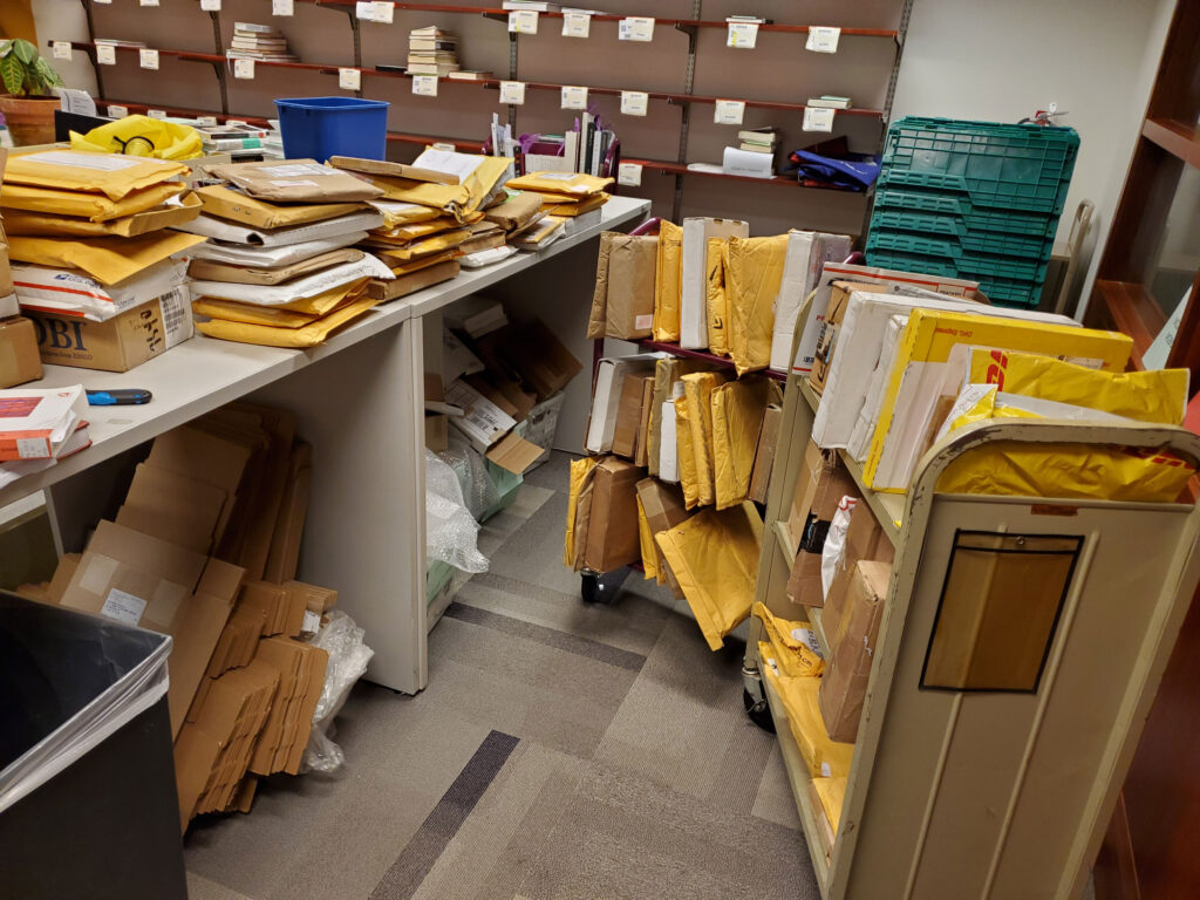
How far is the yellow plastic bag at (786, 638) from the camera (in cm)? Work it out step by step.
Edge pixels: (762, 603), (793, 677)
Physical span ≈ 16.8 cm
Apparent span = √((793 − 762)² + (677 − 603)²) = 80 px
Focal length ≈ 840 px
Distance from the camera = focal length × physical span ÷ apparent span = 840 × 16.8 ÷ 80 = 176.4 cm
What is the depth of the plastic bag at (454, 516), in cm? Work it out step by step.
Edge pixels: (428, 449), (461, 572)
Physical span ≈ 30.8 cm
Apparent span = √((461 − 428)² + (572 − 449)²) = 127 px
Distance from the camera = focal length × physical span ÷ apparent span = 840 × 30.8 ÷ 127 = 203.7 cm
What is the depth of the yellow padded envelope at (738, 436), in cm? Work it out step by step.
Edge pixels: (738, 379), (738, 504)
Physical span ≈ 29.8 cm
Apparent span = 504 − 379 = 125 px
Distance from the camera = focal length × physical span ÷ apparent span = 840 × 29.8 ÷ 125 = 200.3 cm
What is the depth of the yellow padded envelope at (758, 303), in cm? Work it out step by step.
Edge pixels: (759, 236), (738, 374)
Physical span ≈ 31.1 cm
Apparent span = √((759 − 738)² + (374 − 236)²) = 140 px
Distance from the camera = focal length × physical span ÷ apparent span = 840 × 31.1 ÷ 140 = 186.6 cm
